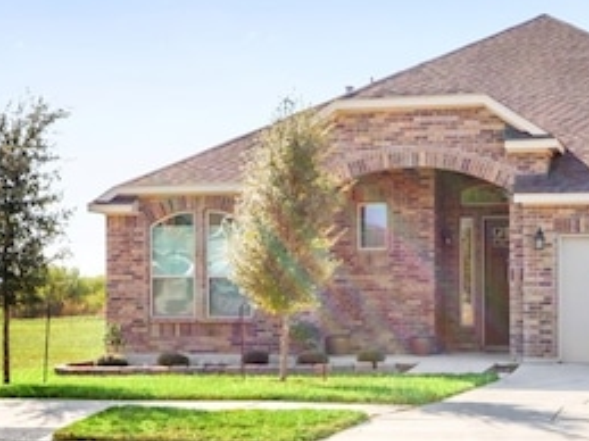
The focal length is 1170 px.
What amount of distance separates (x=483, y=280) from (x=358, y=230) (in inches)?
121

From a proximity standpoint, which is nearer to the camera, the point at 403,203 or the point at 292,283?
the point at 292,283

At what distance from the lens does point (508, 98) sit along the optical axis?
27.1 meters

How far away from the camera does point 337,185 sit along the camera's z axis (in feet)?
71.0

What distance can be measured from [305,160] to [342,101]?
450 cm

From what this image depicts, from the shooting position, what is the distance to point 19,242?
65.5 feet

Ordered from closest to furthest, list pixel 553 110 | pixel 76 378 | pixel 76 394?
pixel 76 394 → pixel 76 378 → pixel 553 110

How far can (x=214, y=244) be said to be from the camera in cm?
2490

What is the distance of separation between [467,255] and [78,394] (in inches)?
425

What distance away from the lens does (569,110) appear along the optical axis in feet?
86.6

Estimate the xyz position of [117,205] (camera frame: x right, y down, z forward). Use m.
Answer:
(-3.74, -0.30, 25.11)

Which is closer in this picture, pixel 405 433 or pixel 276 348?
pixel 405 433

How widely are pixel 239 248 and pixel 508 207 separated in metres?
7.57

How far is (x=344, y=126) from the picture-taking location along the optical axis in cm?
2404

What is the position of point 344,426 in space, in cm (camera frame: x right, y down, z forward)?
(60, 248, 1394)

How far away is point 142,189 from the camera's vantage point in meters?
25.0

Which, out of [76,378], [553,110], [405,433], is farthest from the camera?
[553,110]

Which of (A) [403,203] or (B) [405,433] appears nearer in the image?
(B) [405,433]

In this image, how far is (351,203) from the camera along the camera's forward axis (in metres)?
24.7

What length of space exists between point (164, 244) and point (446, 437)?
1313 centimetres

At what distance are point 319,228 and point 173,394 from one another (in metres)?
4.25

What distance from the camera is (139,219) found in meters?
25.3

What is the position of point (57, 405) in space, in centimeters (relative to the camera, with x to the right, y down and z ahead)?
(-329, 259, 1639)
